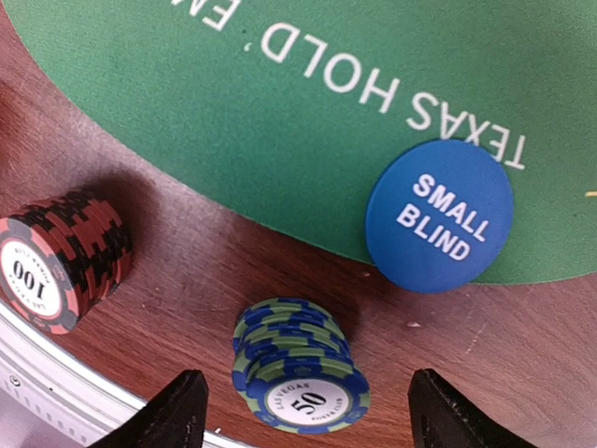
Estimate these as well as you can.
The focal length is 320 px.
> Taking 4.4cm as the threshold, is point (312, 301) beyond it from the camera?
Yes.
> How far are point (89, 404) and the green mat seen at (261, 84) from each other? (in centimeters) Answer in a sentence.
The distance of point (89, 404) from the green mat seen at (261, 84) is about 20.5cm.
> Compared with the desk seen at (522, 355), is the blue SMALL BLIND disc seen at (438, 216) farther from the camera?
No.
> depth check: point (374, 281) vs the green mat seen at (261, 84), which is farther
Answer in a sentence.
Between point (374, 281) and the green mat seen at (261, 84), the greater distance from the camera belongs to point (374, 281).
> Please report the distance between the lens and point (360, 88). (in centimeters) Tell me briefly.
From the viewpoint of this photo, point (360, 88) is 7.7cm away.
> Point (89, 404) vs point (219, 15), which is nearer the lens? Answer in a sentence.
Comparing point (89, 404) and point (219, 15), the smaller distance from the camera belongs to point (219, 15).
